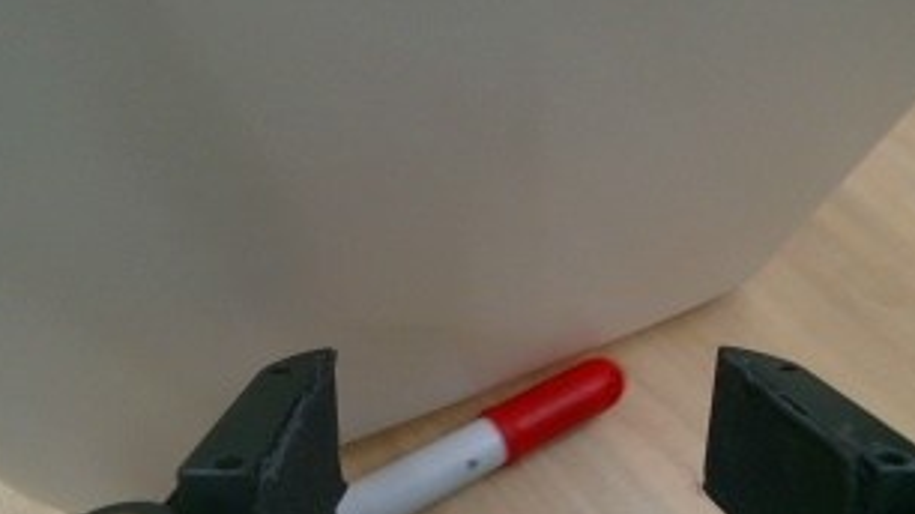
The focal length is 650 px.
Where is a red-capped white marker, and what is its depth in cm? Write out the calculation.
Location: (527, 419)
Endpoints: (453, 435), (477, 479)
Size in the image = √((477 − 453)² + (479 − 435)²) = 50 px
True size ≈ 1.4 cm
Distance = focal length × true size ÷ size in the image = 650 × 1.4 ÷ 50 = 18.2 cm
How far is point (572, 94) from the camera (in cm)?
9.6
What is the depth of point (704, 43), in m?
0.100
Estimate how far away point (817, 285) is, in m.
0.247
